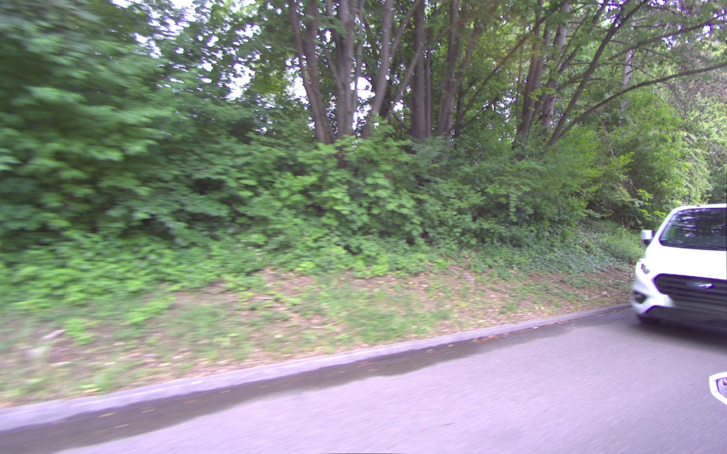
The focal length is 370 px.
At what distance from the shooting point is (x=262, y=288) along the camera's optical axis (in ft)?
17.1

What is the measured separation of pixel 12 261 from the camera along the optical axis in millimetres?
4203

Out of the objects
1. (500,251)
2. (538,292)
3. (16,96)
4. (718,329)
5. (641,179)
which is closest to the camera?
(16,96)

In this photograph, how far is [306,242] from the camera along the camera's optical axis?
20.4ft

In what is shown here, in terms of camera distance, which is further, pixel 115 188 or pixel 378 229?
pixel 378 229

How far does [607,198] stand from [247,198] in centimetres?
1195

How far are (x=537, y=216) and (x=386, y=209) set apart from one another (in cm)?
571

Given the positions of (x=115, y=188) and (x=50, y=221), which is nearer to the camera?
(x=50, y=221)

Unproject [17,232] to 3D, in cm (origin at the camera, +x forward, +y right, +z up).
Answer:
(462, -433, -3)

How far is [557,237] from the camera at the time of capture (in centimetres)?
1038

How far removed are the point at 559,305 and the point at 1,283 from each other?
315 inches

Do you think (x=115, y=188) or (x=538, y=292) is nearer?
(x=115, y=188)

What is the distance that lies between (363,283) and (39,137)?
435 centimetres

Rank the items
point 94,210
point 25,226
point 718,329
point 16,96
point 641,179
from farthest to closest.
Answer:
1. point 641,179
2. point 718,329
3. point 94,210
4. point 25,226
5. point 16,96

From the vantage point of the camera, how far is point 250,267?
551 centimetres

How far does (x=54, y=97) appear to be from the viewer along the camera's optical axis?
3.52m

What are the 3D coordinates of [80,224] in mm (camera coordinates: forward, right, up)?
(4681, -3587, 67)

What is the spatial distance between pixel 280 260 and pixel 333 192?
4.59 feet

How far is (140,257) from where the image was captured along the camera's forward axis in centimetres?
512

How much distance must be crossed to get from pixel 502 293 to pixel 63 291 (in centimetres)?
637

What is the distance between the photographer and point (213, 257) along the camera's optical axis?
17.9 feet

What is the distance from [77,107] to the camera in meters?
3.79

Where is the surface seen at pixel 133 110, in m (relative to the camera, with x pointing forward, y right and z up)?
(4.87, -3.05, 1.50)
